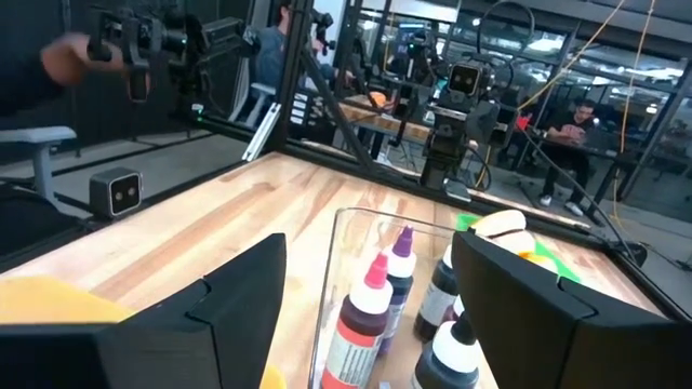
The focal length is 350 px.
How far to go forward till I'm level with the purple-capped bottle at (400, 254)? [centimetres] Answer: 15.1 centimetres or so.
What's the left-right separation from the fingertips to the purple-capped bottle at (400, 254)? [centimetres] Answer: Best guess: 3.4 centimetres to the right.
